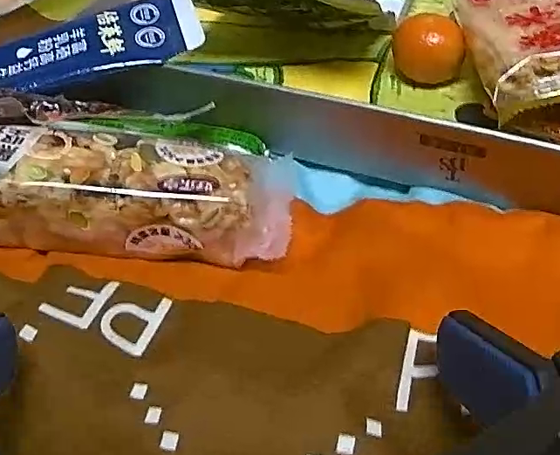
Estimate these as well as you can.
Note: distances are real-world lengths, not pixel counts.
* **point (548, 216) → point (107, 301) length:** 147 mm
* **depth reading for point (201, 105):** 249 mm
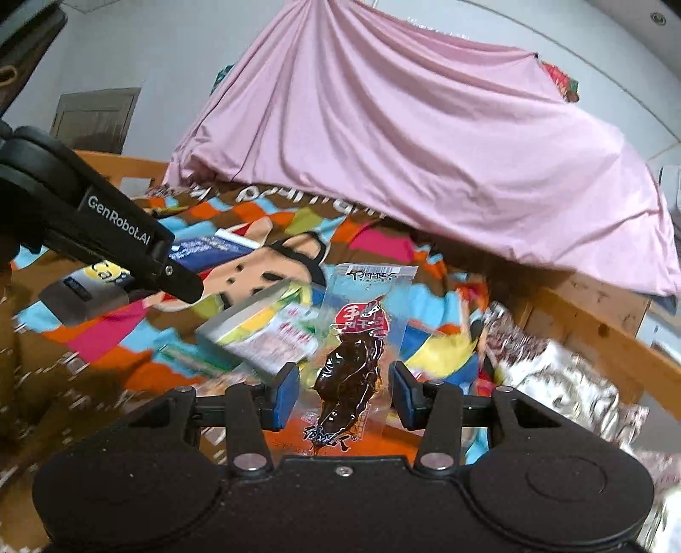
* **point (593, 340) → point (502, 136) length:** 524 mm
* **depth reading for point (502, 136):** 652 mm
